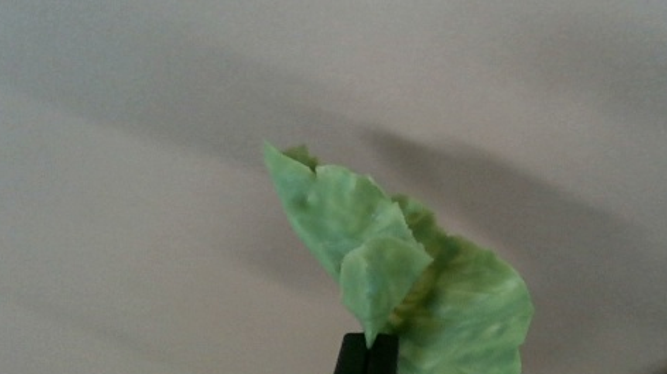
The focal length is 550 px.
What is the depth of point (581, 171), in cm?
25.6
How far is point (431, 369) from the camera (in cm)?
16.5
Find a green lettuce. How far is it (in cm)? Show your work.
Position in the image: (417, 282)
Endpoints: (280, 199), (518, 371)
Size in the image = √((518 − 280)² + (371 − 199)²) = 294 px
Physical size ≈ 9.4 cm
Distance = focal length × physical size ÷ size in the image = 550 × 9.4 ÷ 294 = 17.6 cm
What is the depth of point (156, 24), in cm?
27.0
